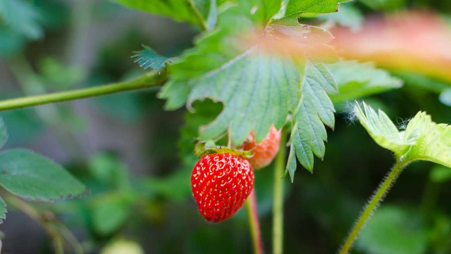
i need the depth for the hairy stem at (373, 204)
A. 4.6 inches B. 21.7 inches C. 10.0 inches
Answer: C.
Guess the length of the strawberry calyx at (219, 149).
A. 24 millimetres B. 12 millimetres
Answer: A.
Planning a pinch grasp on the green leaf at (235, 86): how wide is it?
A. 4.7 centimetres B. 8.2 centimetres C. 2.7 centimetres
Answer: A.
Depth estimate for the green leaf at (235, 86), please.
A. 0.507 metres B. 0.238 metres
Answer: B.
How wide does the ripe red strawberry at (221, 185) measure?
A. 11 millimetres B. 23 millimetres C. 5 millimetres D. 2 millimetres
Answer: B.
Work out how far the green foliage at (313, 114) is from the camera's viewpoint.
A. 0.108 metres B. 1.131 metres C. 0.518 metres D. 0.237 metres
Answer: D.
